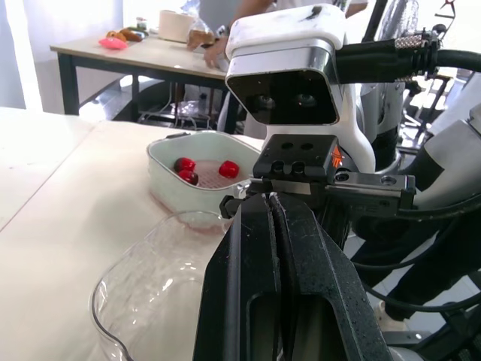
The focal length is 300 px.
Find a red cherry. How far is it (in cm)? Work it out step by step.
Position in the image: (229, 169)
Opposite edges: (220, 166), (238, 172)
Size in the image = sqrt((238 - 220)^2 + (172 - 166)^2) = 19 px
Actual size ≈ 3.0 cm
Depth = focal length * actual size / size in the image = 300 * 3.0 / 19 = 47.4 cm
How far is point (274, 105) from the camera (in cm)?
13.2
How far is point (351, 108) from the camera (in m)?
0.142
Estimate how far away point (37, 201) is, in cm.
38.6
